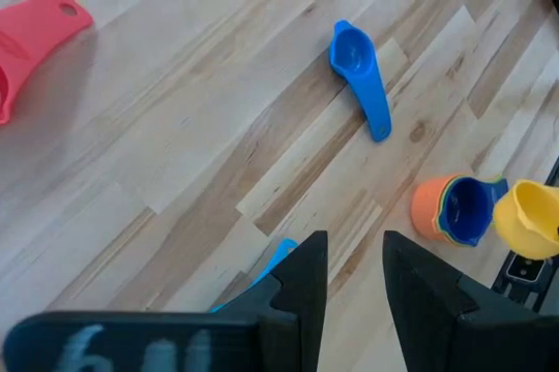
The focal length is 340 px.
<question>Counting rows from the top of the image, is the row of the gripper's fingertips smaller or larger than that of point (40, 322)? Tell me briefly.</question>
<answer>The row number is smaller for the gripper's fingertips.</answer>
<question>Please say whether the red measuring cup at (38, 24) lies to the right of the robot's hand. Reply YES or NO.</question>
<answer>NO</answer>
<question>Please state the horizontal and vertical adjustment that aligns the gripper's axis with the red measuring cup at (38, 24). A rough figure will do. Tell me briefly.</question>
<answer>Move the gripper 0.22 m left and 0.08 m up.</answer>
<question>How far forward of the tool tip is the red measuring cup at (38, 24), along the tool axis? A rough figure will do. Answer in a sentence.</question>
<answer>For the fingertips to be even with the red measuring cup at (38, 24), the arm must advance 0.16 m.</answer>
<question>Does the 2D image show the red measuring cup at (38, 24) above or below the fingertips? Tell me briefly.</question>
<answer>The red measuring cup at (38, 24) appears above the fingertips in the 2D image.</answer>
